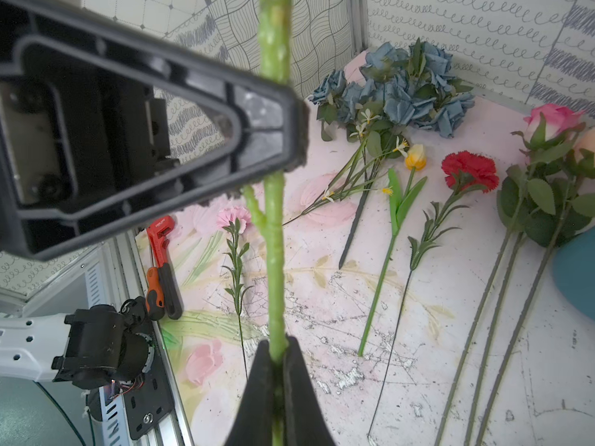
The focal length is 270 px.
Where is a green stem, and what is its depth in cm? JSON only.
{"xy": [394, 235], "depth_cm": 41.3}
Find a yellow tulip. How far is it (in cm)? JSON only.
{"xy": [416, 160], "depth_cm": 43.9}
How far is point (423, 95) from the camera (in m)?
0.464
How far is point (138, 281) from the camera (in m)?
0.543
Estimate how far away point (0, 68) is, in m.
0.058
